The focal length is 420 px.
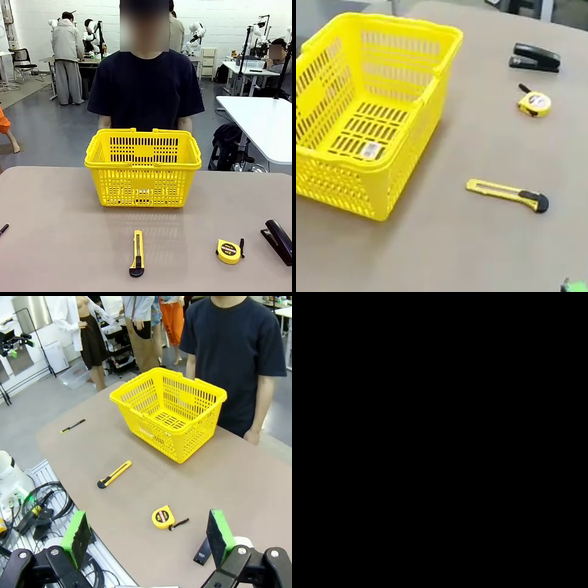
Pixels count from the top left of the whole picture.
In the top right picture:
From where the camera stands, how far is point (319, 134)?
77.0 centimetres

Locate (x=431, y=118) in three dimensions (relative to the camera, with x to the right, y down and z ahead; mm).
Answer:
(-18, -48, 723)

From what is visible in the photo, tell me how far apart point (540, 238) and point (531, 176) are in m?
0.13

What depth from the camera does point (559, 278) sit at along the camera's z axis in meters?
0.61

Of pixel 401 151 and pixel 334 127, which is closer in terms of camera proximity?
pixel 401 151

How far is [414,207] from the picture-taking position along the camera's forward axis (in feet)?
2.29

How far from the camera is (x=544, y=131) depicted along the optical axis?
32.48 inches

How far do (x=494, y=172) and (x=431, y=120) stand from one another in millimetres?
148

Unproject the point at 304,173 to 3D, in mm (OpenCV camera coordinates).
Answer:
(-207, 41, 606)

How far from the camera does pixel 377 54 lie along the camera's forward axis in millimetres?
808

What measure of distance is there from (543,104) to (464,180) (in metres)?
0.26

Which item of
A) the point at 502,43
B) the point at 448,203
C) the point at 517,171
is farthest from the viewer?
the point at 502,43

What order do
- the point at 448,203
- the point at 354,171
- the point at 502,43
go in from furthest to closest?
the point at 502,43 → the point at 448,203 → the point at 354,171

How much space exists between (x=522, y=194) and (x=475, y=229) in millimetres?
104

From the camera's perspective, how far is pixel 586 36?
1.08 metres

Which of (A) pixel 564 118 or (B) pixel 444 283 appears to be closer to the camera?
(B) pixel 444 283

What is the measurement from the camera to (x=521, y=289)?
1.956 ft

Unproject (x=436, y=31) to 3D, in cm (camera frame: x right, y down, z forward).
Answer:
(-0.9, -20.5, 73.2)

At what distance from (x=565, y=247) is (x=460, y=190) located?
0.671 ft

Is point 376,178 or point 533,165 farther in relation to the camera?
point 533,165

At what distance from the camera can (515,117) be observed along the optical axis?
33.54 inches

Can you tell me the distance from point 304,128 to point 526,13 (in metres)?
2.37

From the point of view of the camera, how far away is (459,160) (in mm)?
768
